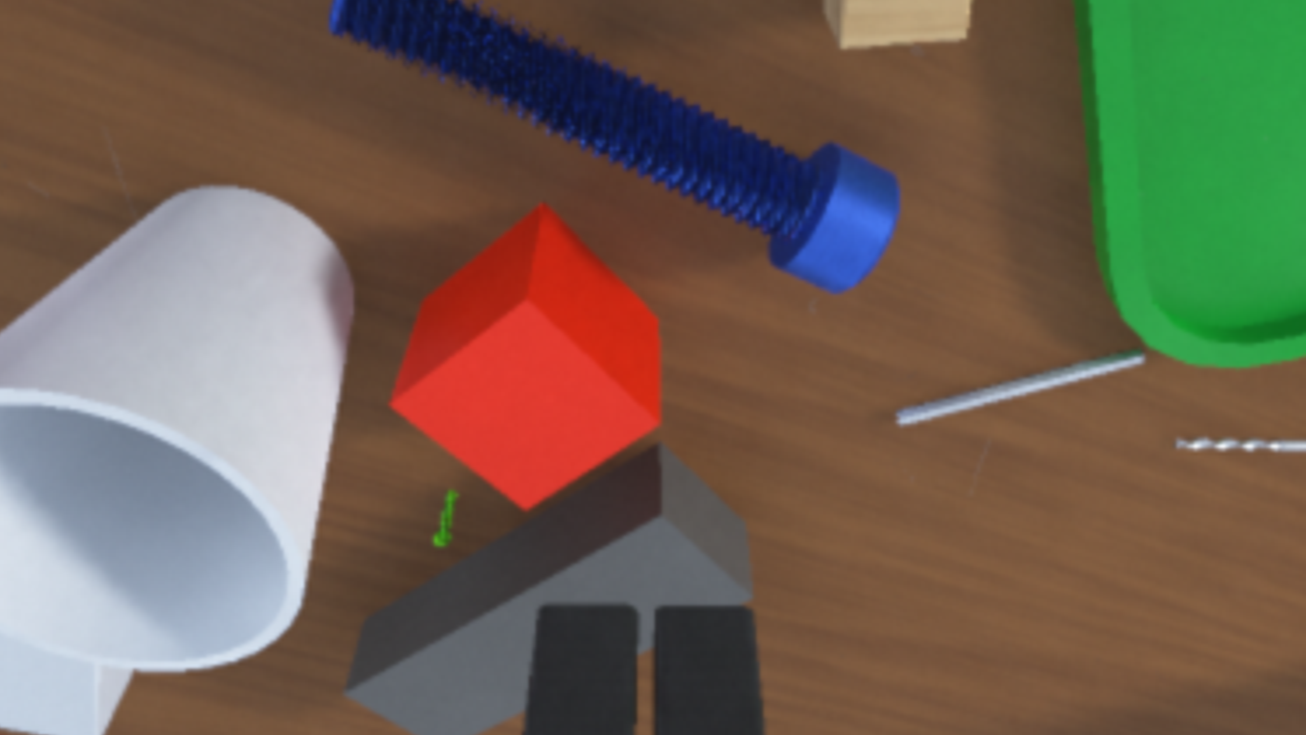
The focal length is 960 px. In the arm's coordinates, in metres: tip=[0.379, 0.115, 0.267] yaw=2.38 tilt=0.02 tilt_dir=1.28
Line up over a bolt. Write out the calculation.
Bolt: pixel (631, 124)
Going straight down, the gripper lands at: (648, 28)
Gap right in the picture ≈ -0.003 m
Gap up in the picture ≈ -0.013 m
Picture right, in the arm's axes = (cos(yaw), sin(yaw)) = (cos(2.38), sin(2.38)) = (-0.724, 0.690)
Picture up, in the arm's axes = (-sin(yaw), cos(yaw)) = (-0.690, -0.724)
Move = gap right × picture right + gap up × picture up = -0.003 × (-0.724, 0.690) + (-0.013) × (-0.690, -0.724) = (0.011, 0.007) m
New position = tip + move = (0.379, 0.115) + (0.011, 0.007) = (0.390, 0.122) m
Length of the move = √(0.011² + 0.007²) = 0.013 m
Already lined up (within 0.02 m)? 0.013 < 0.02, so yes
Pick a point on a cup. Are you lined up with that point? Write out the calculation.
Cup: pixel (113, 502)
Going straight down, the gripper lands at: (648, 28)
Gap right in the picture ≈ -0.125 m
Gap up in the picture ≈ -0.090 m
Picture right, in the arm's axes = (cos(yaw), sin(yaw)) = (cos(2.38), sin(2.38)) = (-0.724, 0.690)
Picture up, in the arm's axes = (-sin(yaw), cos(yaw)) = (-0.690, -0.724)
Move = gap right × picture right + gap up × picture up = -0.125 × (-0.724, 0.690) + (-0.090) × (-0.690, -0.724) = (0.153, -0.021) m
New position = tip + move = (0.379, 0.115) + (0.153, -0.021) = (0.532, 0.094) m
Length of the move = √(0.153² + (-0.021)²) = 0.154 m
Lined up (within 0.02 m)? 0.154 ≥ 0.02, so no
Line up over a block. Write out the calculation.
Block: pixel (533, 362)
Going straight down, the gripper lands at: (648, 28)
Gap right in the picture ≈ -0.025 m
Gap up in the picture ≈ -0.059 m
Picture right, in the arm's axes = (cos(yaw), sin(yaw)) = (cos(2.38), sin(2.38)) = (-0.724, 0.690)
Picture up, in the arm's axes = (-sin(yaw), cos(yaw)) = (-0.690, -0.724)
Move = gap right × picture right + gap up × picture up = -0.025 × (-0.724, 0.690) + (-0.059) × (-0.690, -0.724) = (0.059, 0.025) m
New position = tip + move = (0.379, 0.115) + (0.059, 0.025) = (0.438, 0.140) m
Length of the move = √(0.059² + 0.025²) = 0.064 m
Already lined up (within 0.02 m)? 0.064 ≥ 0.02, so no
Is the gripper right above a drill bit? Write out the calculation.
Drill bit: pixel (1276, 446)
Going straight down, the gripper lands at: (648, 28)
Gap right in the picture ≈ 0.195 m
Gap up in the picture ≈ -0.118 m
Picture right, in the arm's axes = (cos(yaw), sin(yaw)) = (cos(2.38), sin(2.38)) = (-0.724, 0.690)
Picture up, in the arm's axes = (-sin(yaw), cos(yaw)) = (-0.690, -0.724)
Move = gap right × picture right + gap up × picture up = 0.195 × (-0.724, 0.690) + (-0.118) × (-0.690, -0.724) = (-0.060, 0.220) m
New position = tip + move = (0.379, 0.115) + (-0.060, 0.220) = (0.319, 0.335) m
Length of the move = √((-0.060)² + 0.220²) = 0.228 m
Lined up (within 0.02 m)? 0.228 ≥ 0.02, so no
